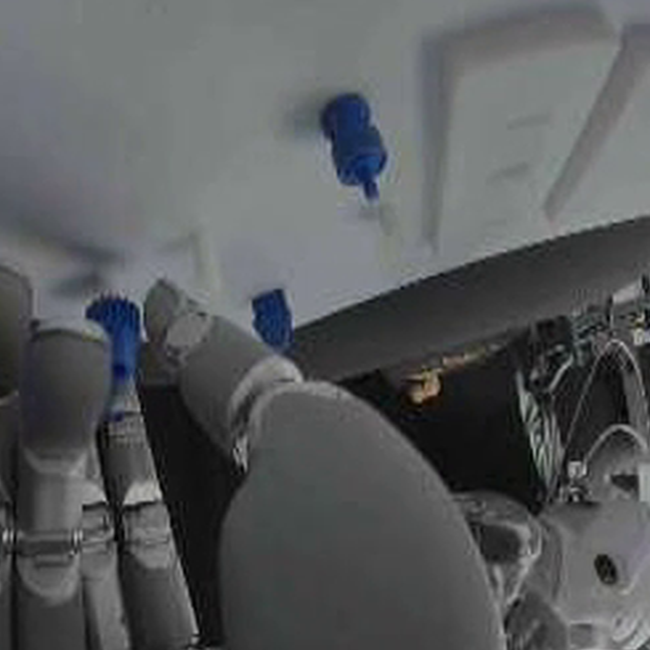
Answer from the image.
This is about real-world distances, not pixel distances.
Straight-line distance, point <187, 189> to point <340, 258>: 9.4 cm.
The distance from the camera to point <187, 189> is 10.0 cm.
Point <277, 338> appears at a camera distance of 18.4 cm.
